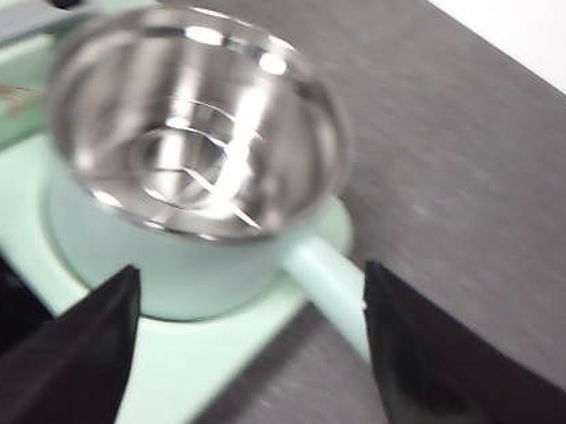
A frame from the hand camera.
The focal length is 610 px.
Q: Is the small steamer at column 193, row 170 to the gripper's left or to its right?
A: Left, that's it.
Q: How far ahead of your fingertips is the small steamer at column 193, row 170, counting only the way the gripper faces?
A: 21.6 centimeters forward.
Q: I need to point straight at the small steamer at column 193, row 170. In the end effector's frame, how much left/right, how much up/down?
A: Move the gripper 3.4 centimeters left and 7.2 centimeters down.
